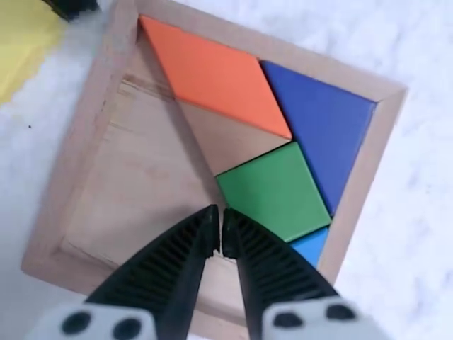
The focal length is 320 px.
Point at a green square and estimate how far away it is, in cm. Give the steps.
Pixel: (276, 187)
Edges: (255, 157), (292, 240)
Span in the image = √((292 - 255)² + (240 - 157)²) = 91 px
True span ≈ 3.5 cm
Distance from the camera = focal length × true span / span in the image = 320 × 3.5 / 91 = 12.3 cm
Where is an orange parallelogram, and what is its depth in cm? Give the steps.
Pixel: (213, 74)
Edges: (204, 108), (227, 47)
Span in the image = √((227 - 204)² + (108 - 47)²) = 65 px
True span ≈ 2.5 cm
Distance from the camera = focal length × true span / span in the image = 320 × 2.5 / 65 = 12.3 cm
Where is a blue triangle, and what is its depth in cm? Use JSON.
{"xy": [322, 120], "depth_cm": 12.6}
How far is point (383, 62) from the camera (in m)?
0.13
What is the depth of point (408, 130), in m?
0.14
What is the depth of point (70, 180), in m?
0.13
